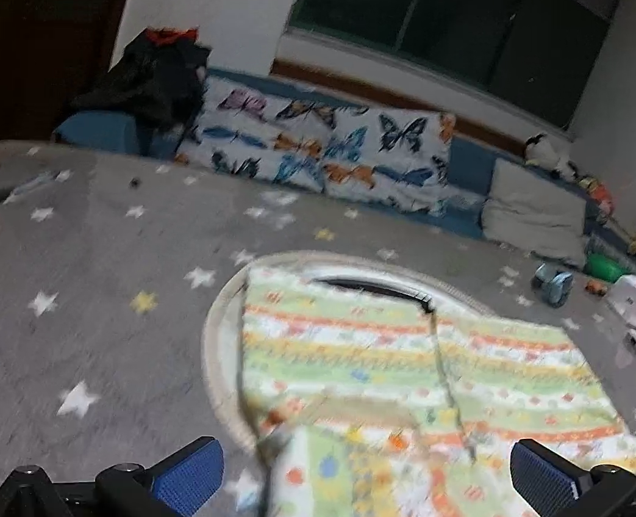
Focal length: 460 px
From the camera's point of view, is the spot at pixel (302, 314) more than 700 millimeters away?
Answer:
no
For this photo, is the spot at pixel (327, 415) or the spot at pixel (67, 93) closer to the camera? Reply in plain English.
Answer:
Closer: the spot at pixel (327, 415)
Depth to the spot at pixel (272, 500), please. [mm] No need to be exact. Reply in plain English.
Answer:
The depth is 173 millimeters.
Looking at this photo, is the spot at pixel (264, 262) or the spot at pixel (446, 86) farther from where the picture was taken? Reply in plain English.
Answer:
That's the spot at pixel (446, 86).
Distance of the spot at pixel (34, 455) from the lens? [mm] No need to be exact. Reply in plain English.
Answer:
Estimated at 172 millimeters.
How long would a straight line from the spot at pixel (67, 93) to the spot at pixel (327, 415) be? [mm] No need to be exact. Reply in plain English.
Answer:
2315 millimeters
